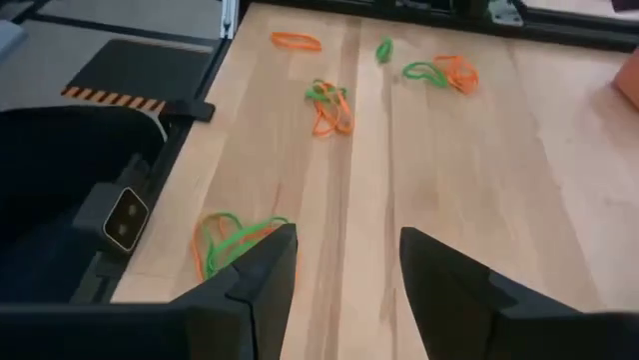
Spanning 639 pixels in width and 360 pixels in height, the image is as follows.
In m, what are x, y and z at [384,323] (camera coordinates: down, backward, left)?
(0.116, -0.263, -0.051)

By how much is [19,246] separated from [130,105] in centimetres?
112.3

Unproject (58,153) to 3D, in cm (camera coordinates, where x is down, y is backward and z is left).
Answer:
(-4.4, -51.0, 42.0)

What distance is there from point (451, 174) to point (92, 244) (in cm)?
34.2

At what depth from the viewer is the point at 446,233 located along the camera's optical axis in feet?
1.03

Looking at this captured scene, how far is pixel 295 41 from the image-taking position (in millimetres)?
474

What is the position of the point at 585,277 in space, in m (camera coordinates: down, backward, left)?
(0.090, -0.299, -0.246)

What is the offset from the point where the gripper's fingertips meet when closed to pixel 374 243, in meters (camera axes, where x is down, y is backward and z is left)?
(0.040, -0.194, -0.039)

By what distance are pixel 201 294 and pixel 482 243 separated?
0.31 m

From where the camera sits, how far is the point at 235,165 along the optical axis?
0.34m

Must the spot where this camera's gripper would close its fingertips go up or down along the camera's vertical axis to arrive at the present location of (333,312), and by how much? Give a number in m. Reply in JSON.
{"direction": "down", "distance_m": 0.089}

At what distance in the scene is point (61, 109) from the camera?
0.55m

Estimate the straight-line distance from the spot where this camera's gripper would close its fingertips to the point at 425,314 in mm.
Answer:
34

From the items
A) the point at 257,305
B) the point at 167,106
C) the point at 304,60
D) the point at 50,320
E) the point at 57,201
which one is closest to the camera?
the point at 50,320

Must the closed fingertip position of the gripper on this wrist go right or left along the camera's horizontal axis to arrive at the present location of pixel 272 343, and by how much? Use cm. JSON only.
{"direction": "left", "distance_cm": 2.2}

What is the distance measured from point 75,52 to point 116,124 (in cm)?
151.3

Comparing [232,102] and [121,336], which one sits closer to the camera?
[121,336]

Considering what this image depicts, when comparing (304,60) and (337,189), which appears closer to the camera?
(337,189)

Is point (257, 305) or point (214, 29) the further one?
point (214, 29)

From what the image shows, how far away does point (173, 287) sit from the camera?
0.27m

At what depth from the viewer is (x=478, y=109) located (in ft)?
1.38

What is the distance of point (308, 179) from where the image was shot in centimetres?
33.7

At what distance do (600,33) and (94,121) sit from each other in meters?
0.85

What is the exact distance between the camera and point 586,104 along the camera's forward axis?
44.5 centimetres

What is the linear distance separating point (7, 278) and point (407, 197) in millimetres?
575

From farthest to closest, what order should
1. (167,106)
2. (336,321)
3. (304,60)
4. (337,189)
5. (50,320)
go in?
1. (304,60)
2. (167,106)
3. (337,189)
4. (336,321)
5. (50,320)

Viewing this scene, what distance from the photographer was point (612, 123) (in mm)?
426
